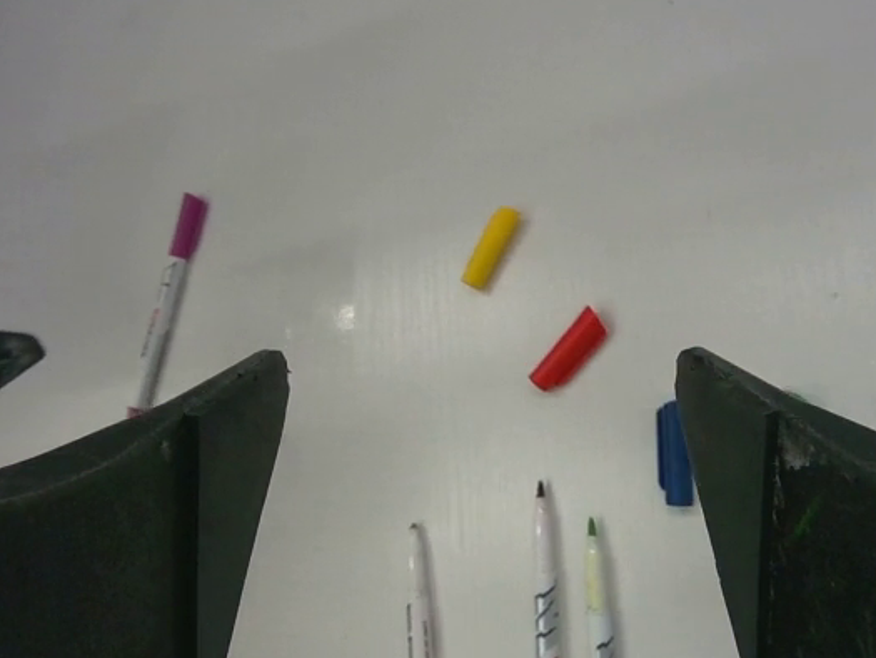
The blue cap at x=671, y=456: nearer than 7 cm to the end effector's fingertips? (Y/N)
N
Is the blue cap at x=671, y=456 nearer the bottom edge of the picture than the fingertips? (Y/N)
Y
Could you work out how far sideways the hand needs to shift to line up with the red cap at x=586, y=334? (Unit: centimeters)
right 5 cm
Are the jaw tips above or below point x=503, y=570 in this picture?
above
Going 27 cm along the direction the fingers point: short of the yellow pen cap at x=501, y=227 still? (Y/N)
N
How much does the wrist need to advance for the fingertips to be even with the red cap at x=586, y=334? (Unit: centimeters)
approx. 8 cm
